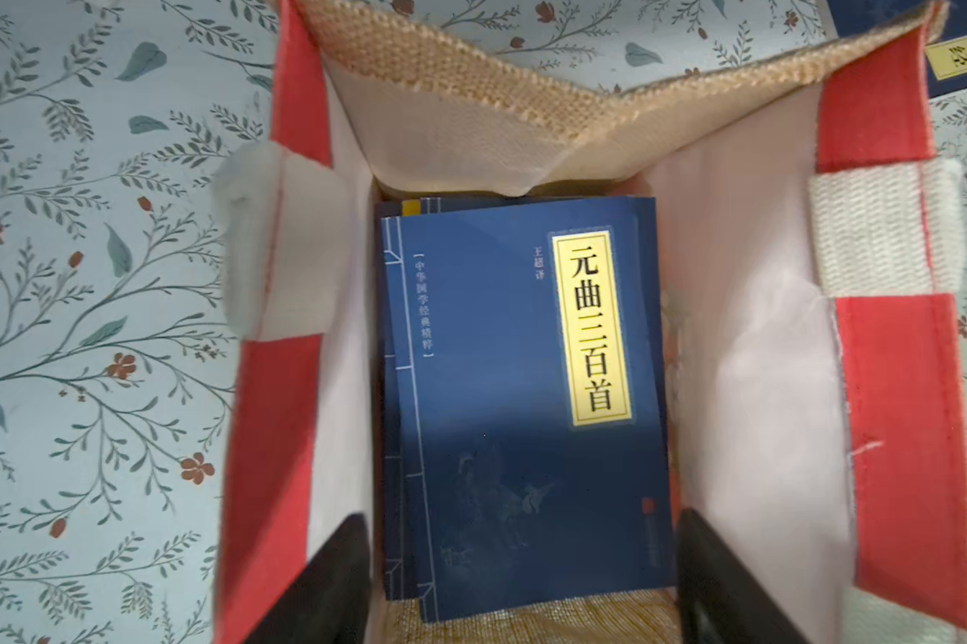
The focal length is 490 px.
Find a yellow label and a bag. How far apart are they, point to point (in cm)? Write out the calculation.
Yellow label: at (593, 346), depth ≈ 24.3 cm
Bag: at (795, 175), depth ≈ 16.1 cm
Offset in the image plane ≈ 8.6 cm
Depth offset = 24.3 - 16.1 = 8.2 cm
Distance = √(offset in the image plane² + depth offset²) = √(8.6² + 8.2²) = 11.9 cm
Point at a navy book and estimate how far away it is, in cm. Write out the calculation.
Position in the image: (526, 325)
Edges: (400, 418), (662, 396)
Size in the image = √((662 - 400)² + (418 - 396)²) = 263 px
Real size ≈ 12.9 cm
Distance from the camera = focal length · real size / size in the image = 490 · 12.9 / 263 = 24.0 cm
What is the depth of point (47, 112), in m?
0.305
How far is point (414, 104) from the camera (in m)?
0.141
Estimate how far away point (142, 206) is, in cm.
31.2
